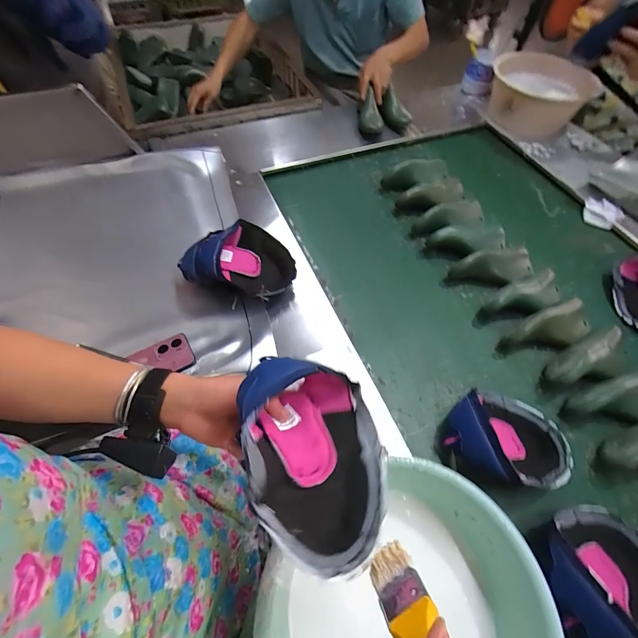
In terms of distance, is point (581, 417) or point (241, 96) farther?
point (241, 96)

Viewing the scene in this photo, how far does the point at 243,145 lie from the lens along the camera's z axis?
938mm

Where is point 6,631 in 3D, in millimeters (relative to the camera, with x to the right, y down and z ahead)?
(-148, 149, 156)

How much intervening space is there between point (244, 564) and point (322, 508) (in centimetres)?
20.7

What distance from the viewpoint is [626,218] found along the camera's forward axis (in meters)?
0.845

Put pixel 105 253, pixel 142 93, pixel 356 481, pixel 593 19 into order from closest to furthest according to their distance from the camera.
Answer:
pixel 356 481 → pixel 105 253 → pixel 593 19 → pixel 142 93

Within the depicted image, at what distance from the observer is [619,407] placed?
0.575 metres

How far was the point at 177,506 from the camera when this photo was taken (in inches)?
14.66

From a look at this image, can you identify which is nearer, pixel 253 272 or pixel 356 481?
pixel 356 481

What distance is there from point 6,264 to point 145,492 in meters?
0.655

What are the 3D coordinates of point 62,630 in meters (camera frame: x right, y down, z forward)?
(-0.143, 0.173, 0.183)

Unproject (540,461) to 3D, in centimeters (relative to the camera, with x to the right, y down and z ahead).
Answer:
(38.2, 24.6, 56.7)

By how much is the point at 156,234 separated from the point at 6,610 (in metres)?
0.768

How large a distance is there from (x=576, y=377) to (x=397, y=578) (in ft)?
1.691

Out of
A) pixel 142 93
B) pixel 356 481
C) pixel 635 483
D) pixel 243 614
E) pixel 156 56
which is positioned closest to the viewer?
pixel 356 481

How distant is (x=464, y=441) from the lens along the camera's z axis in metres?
0.518

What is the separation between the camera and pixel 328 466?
326 mm

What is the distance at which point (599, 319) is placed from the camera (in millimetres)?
736

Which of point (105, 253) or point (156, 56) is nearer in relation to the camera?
point (105, 253)

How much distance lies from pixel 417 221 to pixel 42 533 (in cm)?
83.1

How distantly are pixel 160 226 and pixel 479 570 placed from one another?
0.892 m

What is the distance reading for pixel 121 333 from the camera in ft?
2.012

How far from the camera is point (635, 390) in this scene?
576mm
